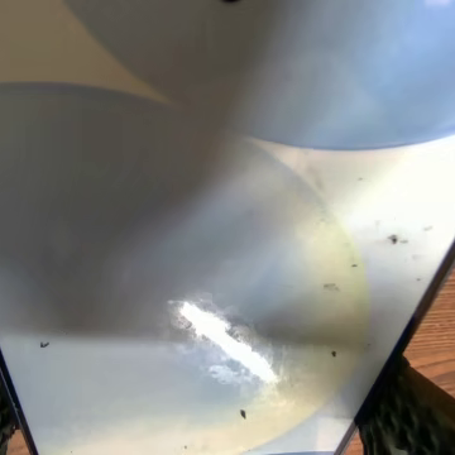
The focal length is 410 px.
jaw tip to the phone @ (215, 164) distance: 6.2 cm
